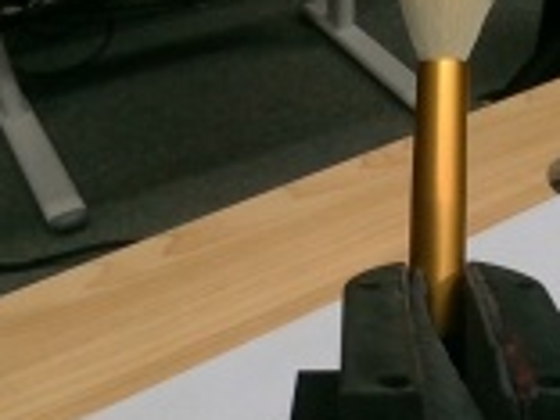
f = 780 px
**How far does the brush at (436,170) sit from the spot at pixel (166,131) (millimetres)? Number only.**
1543

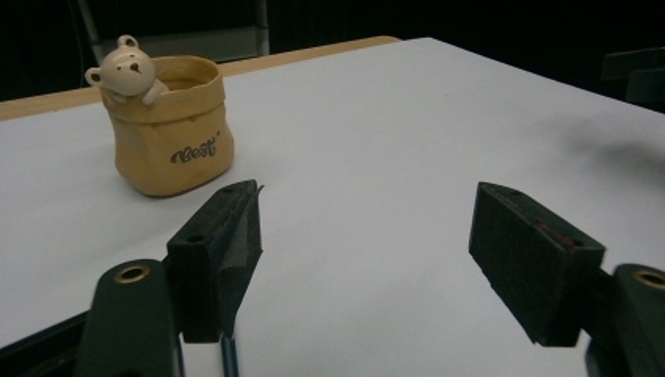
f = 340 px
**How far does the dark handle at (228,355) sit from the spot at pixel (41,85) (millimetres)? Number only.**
1726

